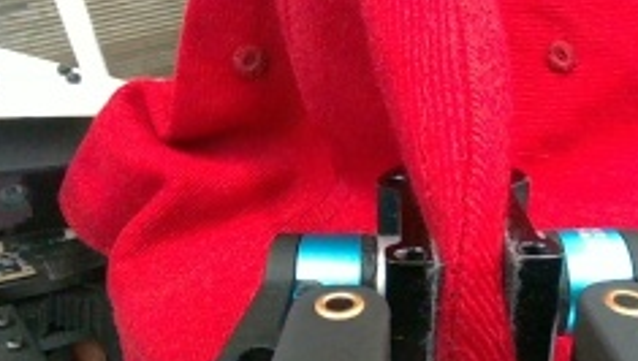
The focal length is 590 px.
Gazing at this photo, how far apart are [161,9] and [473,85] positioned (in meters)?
2.938

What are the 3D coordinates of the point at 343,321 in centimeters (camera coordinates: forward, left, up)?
(6.6, -0.3, -1.6)

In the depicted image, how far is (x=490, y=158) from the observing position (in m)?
0.086

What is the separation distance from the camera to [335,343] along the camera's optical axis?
0.063m

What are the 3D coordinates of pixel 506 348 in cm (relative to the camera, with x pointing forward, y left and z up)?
(8.0, -2.6, -2.4)

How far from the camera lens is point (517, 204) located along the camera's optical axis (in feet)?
0.301

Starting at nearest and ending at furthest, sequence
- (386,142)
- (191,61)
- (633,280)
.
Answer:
(633,280), (386,142), (191,61)

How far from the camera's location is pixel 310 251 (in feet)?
0.282

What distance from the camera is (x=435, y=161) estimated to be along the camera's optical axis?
87 mm

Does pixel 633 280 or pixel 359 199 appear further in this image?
pixel 359 199

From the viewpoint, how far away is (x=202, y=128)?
5.99 inches

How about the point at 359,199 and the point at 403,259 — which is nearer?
the point at 403,259

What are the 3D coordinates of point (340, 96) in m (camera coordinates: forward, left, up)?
(0.130, -0.005, 0.018)

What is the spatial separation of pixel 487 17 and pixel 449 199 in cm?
3.0

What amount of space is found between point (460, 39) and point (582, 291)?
42mm

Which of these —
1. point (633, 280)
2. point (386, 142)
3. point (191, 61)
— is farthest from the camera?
point (191, 61)

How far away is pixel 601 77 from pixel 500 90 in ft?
0.218

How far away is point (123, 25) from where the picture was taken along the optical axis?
2.795 meters

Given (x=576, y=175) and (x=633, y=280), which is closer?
(x=633, y=280)

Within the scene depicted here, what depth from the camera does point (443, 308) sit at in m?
0.081

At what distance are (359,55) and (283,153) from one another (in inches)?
1.53

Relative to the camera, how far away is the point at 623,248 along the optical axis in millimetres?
80
